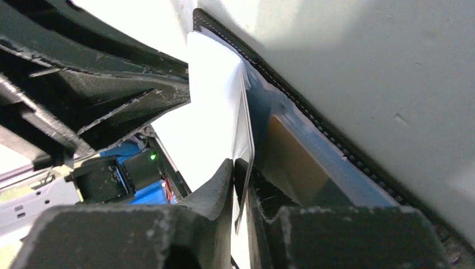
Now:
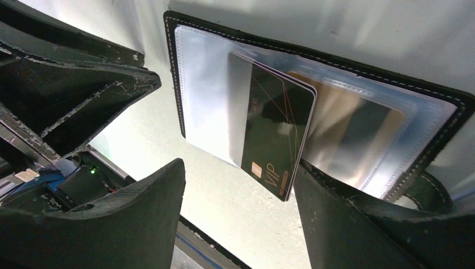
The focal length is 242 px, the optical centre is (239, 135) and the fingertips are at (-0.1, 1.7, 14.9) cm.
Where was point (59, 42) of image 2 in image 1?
[107, 50]
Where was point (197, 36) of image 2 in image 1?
[214, 43]
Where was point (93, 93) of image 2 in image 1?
[131, 99]
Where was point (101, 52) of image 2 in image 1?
[147, 62]
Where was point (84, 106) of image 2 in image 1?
[120, 110]
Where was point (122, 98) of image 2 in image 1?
[161, 104]
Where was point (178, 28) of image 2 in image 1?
[200, 31]
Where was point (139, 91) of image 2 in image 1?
[179, 100]
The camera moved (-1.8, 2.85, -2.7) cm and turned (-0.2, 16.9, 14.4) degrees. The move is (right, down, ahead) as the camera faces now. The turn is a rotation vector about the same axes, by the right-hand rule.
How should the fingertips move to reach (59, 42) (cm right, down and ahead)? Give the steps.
Match in image 1: (107, 50)
Lens distortion: small
With the camera's turn undone = (107, 50) rotated by (0.2, -16.9, -14.4) degrees = (-32, 82)
Shift in x = -32 − 59 = -91 px
Pixels from centre = -32 − 239 = -271 px
Depth = (focal length × move right − pixels from centre × move ahead) ÷ shift = (242 × (-1.8) − (-271) × (-2.7)) ÷ (-91) = (-435.6 − 731.7) ÷ (-91) = -1167.3 ÷ (-91) = 12.8 cm
Right of the camera = (x − centre x) × depth ÷ focal length = (59 − 239) × 12.8 ÷ 242 = -9.5 cm
Down from the camera = (y − centre y) × depth ÷ focal length = (42 − 135) × 12.8 ÷ 242 = -4.9 cm
From the fingertips = (right, down, depth) − fingertips = (-9.5, -4.9, 12.8) − (-0.1, 1.7, 14.9) = (-9.4, -6.6, -2.1) cm
Would the fingertips close on that exact spot? no
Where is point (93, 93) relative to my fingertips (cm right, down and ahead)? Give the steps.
Match in image 1: (131, 99)
Lens distortion: small
With the camera's turn undone = (131, 99) rotated by (0.2, -16.9, -14.4) degrees = (22, 135)
Shift in x = 22 − 93 = -71 px
Pixels from centre = 22 − 239 = -217 px
Depth = (focal length × move right − pixels from centre × move ahead) ÷ shift = (242 × (-1.8) − (-217) × (-2.7)) ÷ (-71) = (-435.6 − 585.9) ÷ (-71) = -1021.5 ÷ (-71) = 14.4 cm
Right of the camera = (x − centre x) × depth ÷ focal length = (93 − 239) × 14.4 ÷ 242 = -8.7 cm
Down from the camera = (y − centre y) × depth ÷ focal length = (93 − 135) × 14.4 ÷ 242 = -2.5 cm
From the fingertips = (right, down, depth) − fingertips = (-8.7, -2.5, 14.4) − (-0.1, 1.7, 14.9) = (-8.6, -4.2, -0.5) cm
Would the fingertips close on that exact spot? no
